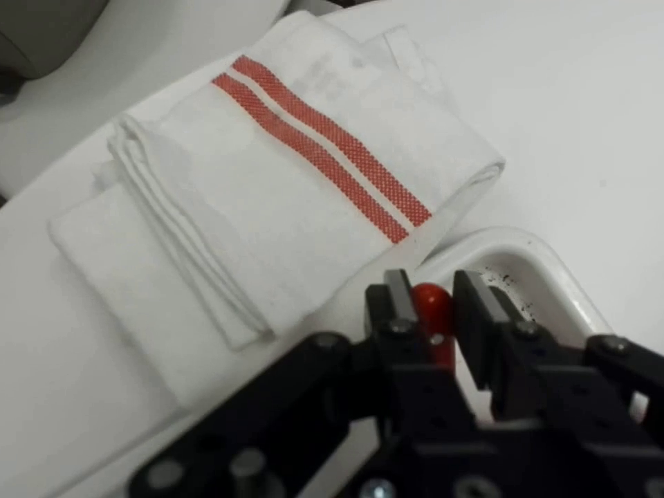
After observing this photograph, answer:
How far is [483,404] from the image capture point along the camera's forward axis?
24.5cm

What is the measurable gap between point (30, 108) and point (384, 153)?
478 mm

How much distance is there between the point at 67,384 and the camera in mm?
294

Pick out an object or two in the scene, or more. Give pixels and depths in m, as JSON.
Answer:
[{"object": "folded white towel", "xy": [281, 173], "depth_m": 0.247}]

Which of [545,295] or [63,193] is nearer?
[545,295]

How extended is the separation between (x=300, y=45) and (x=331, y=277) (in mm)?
134

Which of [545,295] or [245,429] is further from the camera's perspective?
[545,295]

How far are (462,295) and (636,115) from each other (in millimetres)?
201

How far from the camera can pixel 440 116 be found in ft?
0.821

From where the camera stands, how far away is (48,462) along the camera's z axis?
0.285 meters

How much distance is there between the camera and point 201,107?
272mm

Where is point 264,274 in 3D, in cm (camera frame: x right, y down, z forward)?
(-2.9, 1.1, 21.8)

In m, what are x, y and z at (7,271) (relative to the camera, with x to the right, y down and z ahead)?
(-0.200, 0.014, 0.315)

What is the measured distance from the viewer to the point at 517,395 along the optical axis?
0.388ft

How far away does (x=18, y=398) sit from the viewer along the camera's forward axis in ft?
0.972

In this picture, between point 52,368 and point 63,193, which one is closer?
point 52,368

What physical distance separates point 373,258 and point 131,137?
13.5 cm

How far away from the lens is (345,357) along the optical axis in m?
0.117
